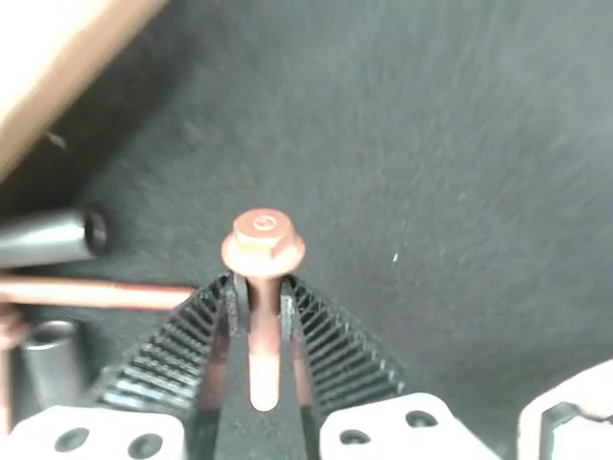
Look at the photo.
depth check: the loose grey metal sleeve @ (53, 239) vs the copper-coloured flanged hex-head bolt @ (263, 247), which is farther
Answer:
the loose grey metal sleeve
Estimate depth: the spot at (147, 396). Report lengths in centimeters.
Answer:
8.6 cm
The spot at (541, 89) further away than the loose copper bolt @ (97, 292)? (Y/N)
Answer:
N
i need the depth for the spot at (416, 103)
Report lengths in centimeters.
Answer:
12.9 cm
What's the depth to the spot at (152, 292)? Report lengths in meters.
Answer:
0.154 m
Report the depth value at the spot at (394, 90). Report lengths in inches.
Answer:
5.0 in
